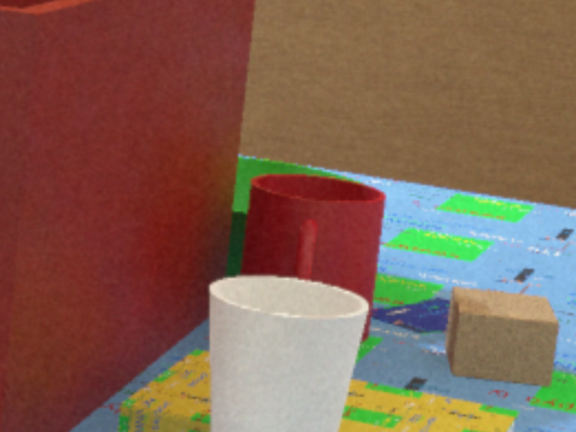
Q1. Checking: how far is point (212, 263) from my camera right now? Give it in cm. Leave out the unit.
A1. 131

Q2. How far is the cup @ (279, 386) from where the picture was taken? Give it in cm. Leave out the unit.
A2. 97

Q3. Report the depth value at the mug @ (314, 232). Give it in cm. Leave out the unit.
A3. 125

